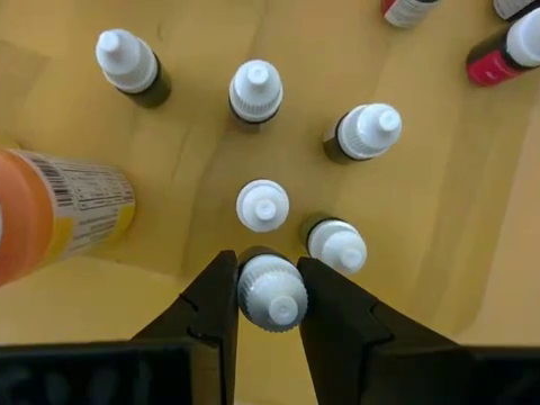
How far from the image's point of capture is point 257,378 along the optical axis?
15.9cm

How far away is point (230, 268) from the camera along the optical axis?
9.1 centimetres

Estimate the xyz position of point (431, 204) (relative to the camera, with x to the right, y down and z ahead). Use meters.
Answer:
(0.068, 0.001, 0.161)

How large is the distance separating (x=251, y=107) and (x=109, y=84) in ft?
0.247

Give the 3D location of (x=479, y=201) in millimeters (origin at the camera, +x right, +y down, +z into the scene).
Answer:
(89, 0, 162)

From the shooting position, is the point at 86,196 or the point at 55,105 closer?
the point at 86,196

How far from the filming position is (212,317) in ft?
0.216

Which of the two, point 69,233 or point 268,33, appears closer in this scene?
point 69,233

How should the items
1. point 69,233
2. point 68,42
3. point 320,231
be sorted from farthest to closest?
point 68,42, point 320,231, point 69,233

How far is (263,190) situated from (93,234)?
2.18 inches

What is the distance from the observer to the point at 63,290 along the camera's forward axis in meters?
0.153

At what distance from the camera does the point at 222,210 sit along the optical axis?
15.6 centimetres

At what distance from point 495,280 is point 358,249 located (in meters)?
0.088

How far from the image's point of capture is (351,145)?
0.402ft

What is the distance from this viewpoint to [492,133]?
16.1cm

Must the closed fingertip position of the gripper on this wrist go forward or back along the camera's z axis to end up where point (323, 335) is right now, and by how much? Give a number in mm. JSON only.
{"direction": "back", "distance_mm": 25}

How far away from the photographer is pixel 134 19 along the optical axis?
0.150 m

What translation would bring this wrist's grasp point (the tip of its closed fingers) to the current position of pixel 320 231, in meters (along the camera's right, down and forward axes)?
(0.016, -0.010, 0.017)

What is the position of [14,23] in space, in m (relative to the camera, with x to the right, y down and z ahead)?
(-0.110, -0.077, 0.147)

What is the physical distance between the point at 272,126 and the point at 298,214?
0.039 metres

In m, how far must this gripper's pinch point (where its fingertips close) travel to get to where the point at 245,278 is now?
0.021

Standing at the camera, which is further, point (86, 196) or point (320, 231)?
point (320, 231)

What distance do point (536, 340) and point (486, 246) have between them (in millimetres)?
46

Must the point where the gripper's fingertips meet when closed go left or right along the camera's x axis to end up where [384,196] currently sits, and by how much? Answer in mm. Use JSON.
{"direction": "right", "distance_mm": 48}

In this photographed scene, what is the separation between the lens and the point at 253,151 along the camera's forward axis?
155mm

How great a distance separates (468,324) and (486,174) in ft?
0.213

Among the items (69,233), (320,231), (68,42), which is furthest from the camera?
(68,42)
